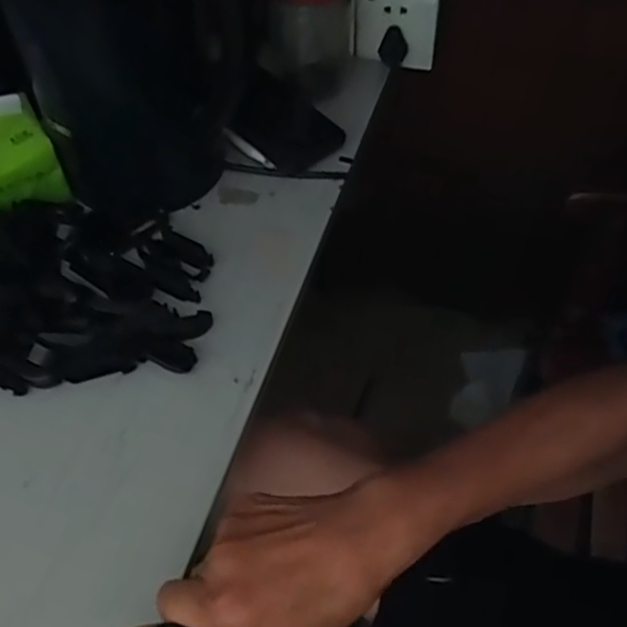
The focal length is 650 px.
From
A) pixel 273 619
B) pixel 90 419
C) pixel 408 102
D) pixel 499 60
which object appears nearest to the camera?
pixel 273 619

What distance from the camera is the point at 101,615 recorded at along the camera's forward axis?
38.6cm

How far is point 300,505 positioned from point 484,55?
20.32 inches

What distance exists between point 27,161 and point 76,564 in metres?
0.327

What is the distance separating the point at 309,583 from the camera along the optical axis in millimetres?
307

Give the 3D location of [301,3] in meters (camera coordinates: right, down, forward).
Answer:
(-0.011, -0.283, 0.606)

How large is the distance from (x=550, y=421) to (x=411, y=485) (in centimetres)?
9.3

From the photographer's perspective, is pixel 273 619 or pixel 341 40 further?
pixel 341 40

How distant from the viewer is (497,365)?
1.107 meters

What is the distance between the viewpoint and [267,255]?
21.81 inches

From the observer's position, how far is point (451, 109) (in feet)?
2.497

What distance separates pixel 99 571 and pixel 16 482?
0.085m

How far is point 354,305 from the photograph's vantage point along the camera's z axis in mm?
1099

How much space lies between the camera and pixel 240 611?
11.76 inches

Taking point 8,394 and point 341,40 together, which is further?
point 341,40

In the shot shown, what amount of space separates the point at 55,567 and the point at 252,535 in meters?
0.163

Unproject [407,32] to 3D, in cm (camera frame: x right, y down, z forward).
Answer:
(9.8, -29.1, 68.9)

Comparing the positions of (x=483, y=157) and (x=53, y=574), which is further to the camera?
(x=483, y=157)

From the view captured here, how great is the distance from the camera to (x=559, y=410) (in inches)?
14.66

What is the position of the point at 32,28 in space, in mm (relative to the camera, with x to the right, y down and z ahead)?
(-204, -206, 478)

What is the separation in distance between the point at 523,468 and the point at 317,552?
125mm

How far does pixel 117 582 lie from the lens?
400 millimetres

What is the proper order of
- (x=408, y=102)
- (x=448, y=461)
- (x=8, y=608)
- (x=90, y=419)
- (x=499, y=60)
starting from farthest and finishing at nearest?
1. (x=408, y=102)
2. (x=499, y=60)
3. (x=90, y=419)
4. (x=8, y=608)
5. (x=448, y=461)
